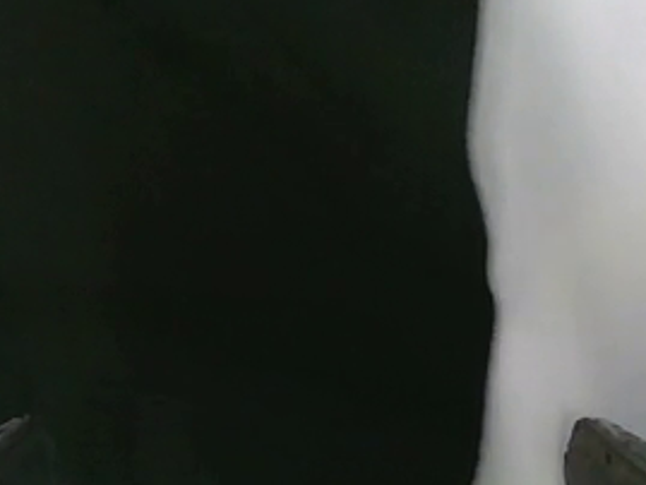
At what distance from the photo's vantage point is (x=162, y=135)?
0.16 metres

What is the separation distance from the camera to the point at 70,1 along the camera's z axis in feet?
0.53

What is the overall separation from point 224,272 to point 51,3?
0.05 metres

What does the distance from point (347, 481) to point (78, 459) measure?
4.8 centimetres

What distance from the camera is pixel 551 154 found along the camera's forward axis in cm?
15.0

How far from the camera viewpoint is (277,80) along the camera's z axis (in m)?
0.15

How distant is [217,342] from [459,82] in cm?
5.6

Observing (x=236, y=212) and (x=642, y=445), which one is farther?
(x=236, y=212)

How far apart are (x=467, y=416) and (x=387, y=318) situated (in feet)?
0.07

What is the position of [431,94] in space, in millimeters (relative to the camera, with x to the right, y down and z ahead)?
(16, -22, 146)

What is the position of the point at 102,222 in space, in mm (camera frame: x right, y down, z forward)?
(-37, -3, 158)

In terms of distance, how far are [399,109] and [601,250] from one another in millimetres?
39

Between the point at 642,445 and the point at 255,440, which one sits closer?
the point at 642,445

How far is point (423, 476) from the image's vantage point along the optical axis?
5.96 inches

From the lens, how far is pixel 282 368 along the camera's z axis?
152 mm

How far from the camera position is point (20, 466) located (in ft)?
0.43

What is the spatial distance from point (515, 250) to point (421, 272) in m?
0.02

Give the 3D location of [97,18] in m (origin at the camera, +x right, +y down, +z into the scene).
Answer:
(-0.037, -0.037, 0.159)

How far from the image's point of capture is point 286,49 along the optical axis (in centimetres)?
15.0

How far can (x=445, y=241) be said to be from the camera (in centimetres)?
14.7
